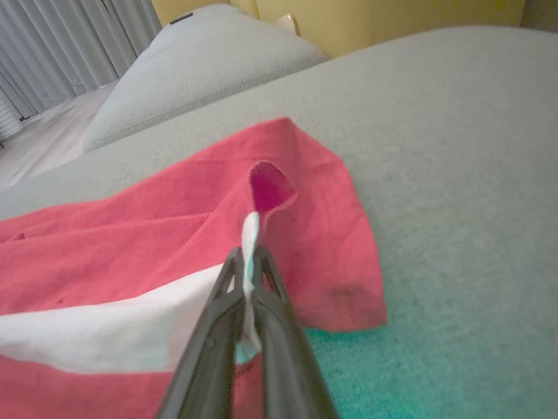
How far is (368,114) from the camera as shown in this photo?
0.766 feet

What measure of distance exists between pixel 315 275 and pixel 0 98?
149.95 inches

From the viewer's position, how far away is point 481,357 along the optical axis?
0.10 m

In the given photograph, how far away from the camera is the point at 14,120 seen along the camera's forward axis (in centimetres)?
264.4

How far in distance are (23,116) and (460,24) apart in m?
4.42

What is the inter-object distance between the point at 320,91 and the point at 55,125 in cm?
298.8

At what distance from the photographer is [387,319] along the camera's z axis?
0.384 ft

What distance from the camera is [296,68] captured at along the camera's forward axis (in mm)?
581

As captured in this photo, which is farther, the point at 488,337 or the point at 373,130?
the point at 373,130

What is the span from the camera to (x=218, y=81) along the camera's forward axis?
0.57m

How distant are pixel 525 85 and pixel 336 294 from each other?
0.22 metres

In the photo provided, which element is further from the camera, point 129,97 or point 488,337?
point 129,97

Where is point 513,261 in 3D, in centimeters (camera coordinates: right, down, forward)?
(9.6, 2.1, 12.5)

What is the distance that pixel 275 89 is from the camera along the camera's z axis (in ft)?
1.10

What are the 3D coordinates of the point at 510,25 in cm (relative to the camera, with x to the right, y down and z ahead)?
(40.6, -32.3, 55.2)

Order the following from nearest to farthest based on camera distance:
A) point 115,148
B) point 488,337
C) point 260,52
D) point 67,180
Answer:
point 488,337 < point 67,180 < point 115,148 < point 260,52

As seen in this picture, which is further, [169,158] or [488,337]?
[169,158]

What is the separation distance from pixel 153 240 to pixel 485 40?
1.209ft

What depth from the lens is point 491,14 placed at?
1.739 ft

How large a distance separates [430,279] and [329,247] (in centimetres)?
4.3

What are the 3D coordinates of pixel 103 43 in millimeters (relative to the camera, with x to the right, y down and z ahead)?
(-1933, -1833, 3054)

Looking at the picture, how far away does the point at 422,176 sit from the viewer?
6.74 inches

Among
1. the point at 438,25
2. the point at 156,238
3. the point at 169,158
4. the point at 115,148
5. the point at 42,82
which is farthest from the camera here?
the point at 42,82
